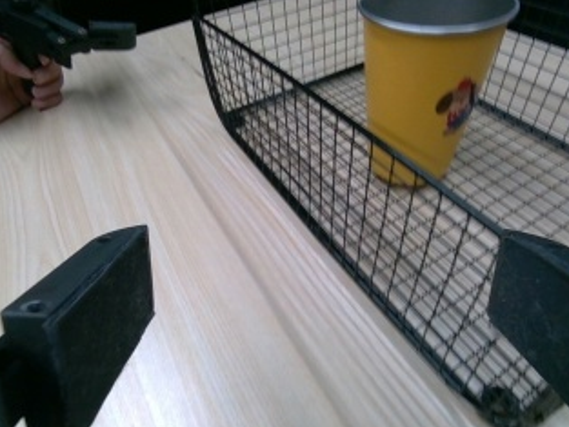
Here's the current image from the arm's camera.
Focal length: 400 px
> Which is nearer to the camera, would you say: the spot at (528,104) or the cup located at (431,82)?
The cup located at (431,82).
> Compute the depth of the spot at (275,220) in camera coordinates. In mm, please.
281mm.
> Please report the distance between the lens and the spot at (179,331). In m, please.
0.226m.
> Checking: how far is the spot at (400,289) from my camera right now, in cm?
23.2cm.
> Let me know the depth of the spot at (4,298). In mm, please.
252mm.
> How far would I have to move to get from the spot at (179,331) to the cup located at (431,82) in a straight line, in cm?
19.9cm.
